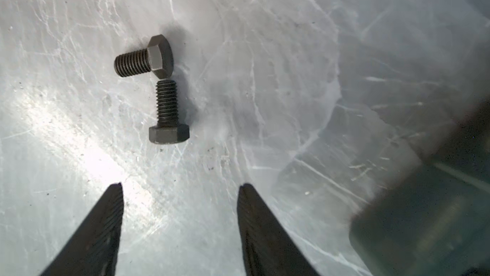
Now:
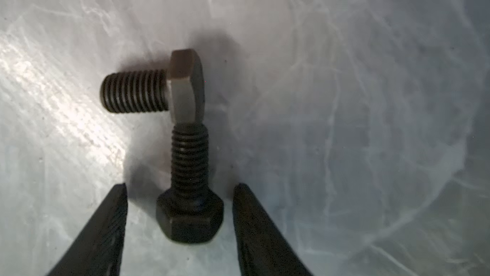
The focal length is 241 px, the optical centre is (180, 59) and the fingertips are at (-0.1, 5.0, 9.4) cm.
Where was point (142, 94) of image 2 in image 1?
[136, 63]
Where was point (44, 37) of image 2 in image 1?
[83, 40]
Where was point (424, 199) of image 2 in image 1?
[322, 121]
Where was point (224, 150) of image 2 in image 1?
[190, 99]
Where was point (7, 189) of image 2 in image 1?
[59, 139]
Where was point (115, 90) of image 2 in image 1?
[122, 62]
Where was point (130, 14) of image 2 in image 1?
[129, 23]
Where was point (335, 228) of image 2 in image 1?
[269, 148]
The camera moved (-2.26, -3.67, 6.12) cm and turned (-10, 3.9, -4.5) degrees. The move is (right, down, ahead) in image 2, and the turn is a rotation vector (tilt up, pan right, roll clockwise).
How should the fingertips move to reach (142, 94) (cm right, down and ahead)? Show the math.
In image 1: (136, 63)
Lens distortion: small
With the camera's turn undone = (136, 63) rotated by (10, -3.9, 4.5) degrees = (120, 16)
Shift in y = 16 − 94 = -78 px
Pixels from centre = 16 − 59 = -43 px
Depth = (focal length × move down − pixels from centre × move ahead) / shift = (241 × (-3.67) − (-43) × 6.12) / (-78) = (-884.47 − (-263.16)) / (-78) = -621.31 / (-78) = 8.0 cm
Right of the camera = (x − centre x) × depth / focal length = (142 − 180) × 8.0 / 241 = -1.3 cm
Down from the camera = (y − centre y) × depth / focal length = (94 − 59) × 8.0 / 241 = 1.2 cm
Offset = (right, down, depth) − fingertips = (-1.3, 1.2, 8.0) − (-0.1, 5.0, 9.4) = (-1.2, -3.8, -1.4) cm
Would the fingertips close on that exact spot? no
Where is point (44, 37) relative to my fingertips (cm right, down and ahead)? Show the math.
In image 1: (83, 40)
Lens distortion: small
With the camera's turn undone = (83, 40) rotated by (10, -3.9, 4.5) degrees = (63, -13)
Shift in y = -13 − 37 = -50 px
Pixels from centre = -13 − 59 = -72 px
Depth = (focal length × move down − pixels from centre × move ahead) / shift = (241 × (-3.67) − (-72) × 6.12) / (-50) = (-884.47 − (-440.64)) / (-50) = -443.83 / (-50) = 8.9 cm
Right of the camera = (x − centre x) × depth / focal length = (44 − 180) × 8.9 / 241 = -5.0 cm
Down from the camera = (y − centre y) × depth / focal length = (37 − 59) × 8.9 / 241 = -0.8 cm
Offset = (right, down, depth) − fingertips = (-5.0, -0.8, 8.9) − (-0.1, 5.0, 9.4) = (-4.9, -5.8, -0.5) cm
Would the fingertips close on that exact spot? no
